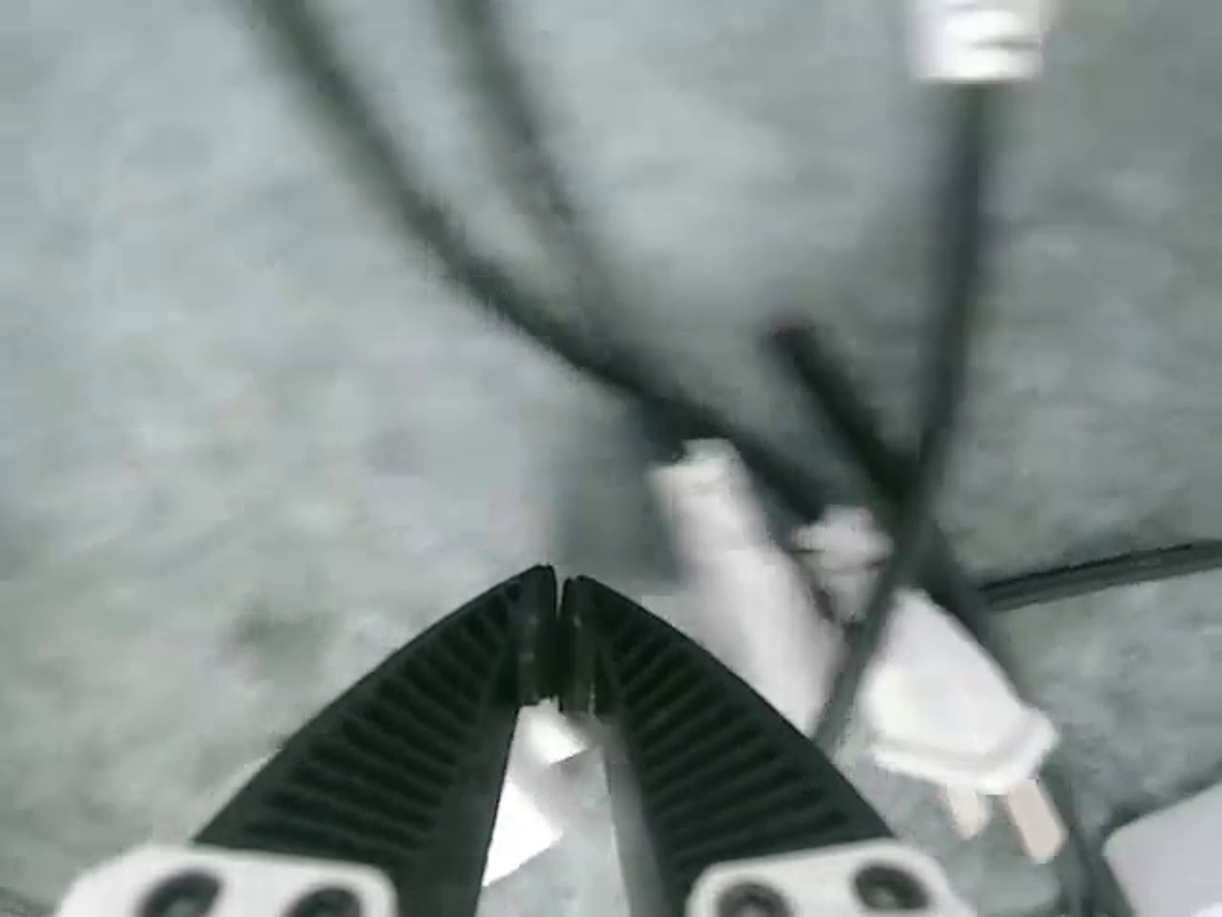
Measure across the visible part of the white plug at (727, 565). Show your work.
Physical size ≈ 3.9 cm
Edge pixels: (671, 467), (814, 717)
Apparent size = √((814 − 671)² + (717 − 467)²) = 288 px
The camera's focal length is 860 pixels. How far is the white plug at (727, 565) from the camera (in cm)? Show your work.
Depth = focal length × physical size / apparent size = 860 × 3.9 / 288 = 11.6 cm
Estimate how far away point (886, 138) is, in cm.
9.6
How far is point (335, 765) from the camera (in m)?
0.09
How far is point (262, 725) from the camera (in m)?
0.14
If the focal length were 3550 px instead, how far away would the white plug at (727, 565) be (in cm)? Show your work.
Depth = focal length × physical size / apparent size = 3550 × 3.9 / 288 = 48.1 cm
